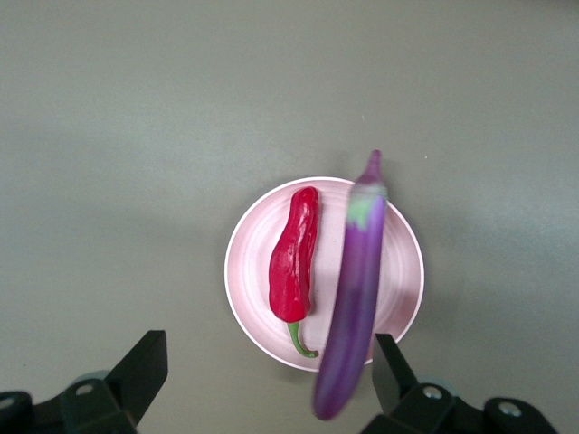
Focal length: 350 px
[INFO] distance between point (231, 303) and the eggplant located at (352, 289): 12.9 centimetres.
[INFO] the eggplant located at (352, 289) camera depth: 31.3 centimetres.
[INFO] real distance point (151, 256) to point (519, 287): 39.4 centimetres.
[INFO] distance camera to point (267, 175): 37.4 centimetres.
